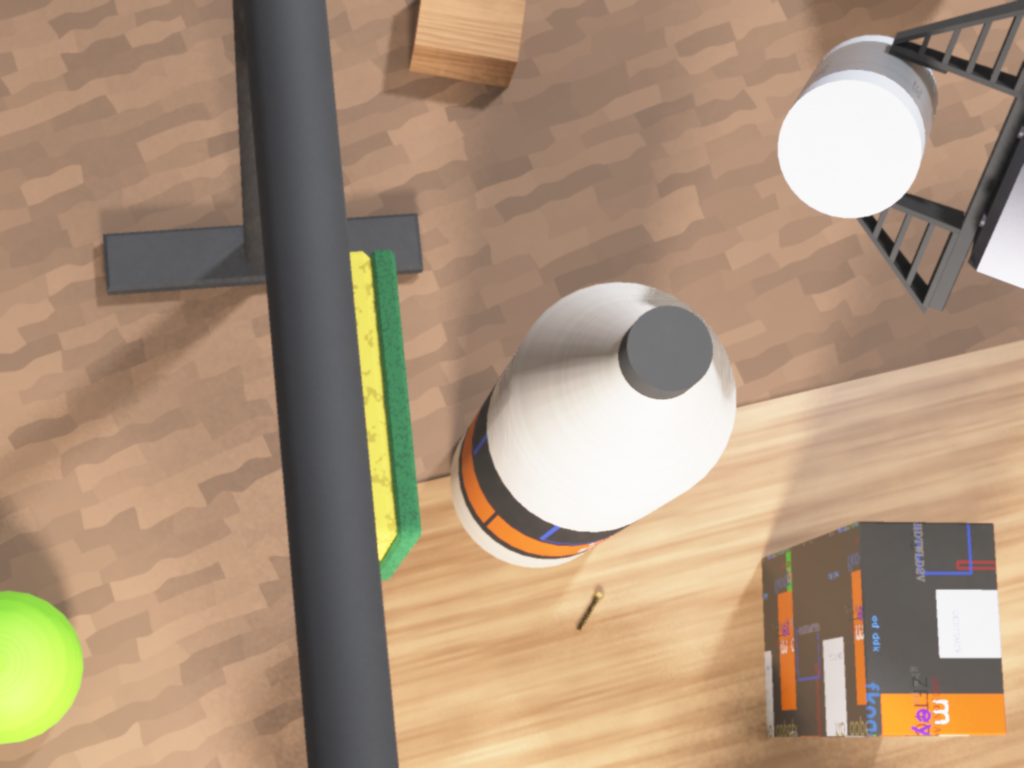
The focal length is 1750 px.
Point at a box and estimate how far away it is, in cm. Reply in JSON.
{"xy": [884, 633], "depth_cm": 74.9}
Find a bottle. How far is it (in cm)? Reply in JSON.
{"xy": [858, 129], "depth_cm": 58.2}
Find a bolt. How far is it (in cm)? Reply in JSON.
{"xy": [590, 610], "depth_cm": 88.7}
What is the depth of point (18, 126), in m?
0.902
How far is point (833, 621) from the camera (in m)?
0.788
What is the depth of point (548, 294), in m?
0.923
